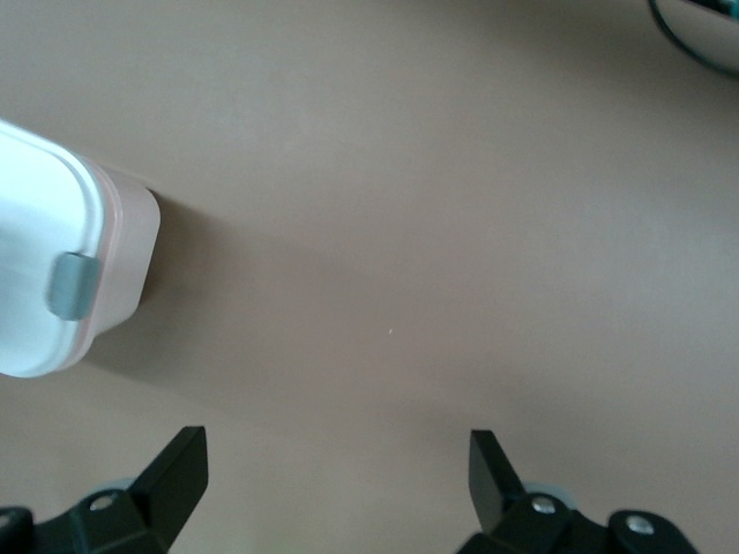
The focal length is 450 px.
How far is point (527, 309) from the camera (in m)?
0.578
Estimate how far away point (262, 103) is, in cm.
56.1
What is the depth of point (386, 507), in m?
0.624
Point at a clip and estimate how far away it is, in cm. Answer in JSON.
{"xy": [69, 285], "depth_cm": 44.9}
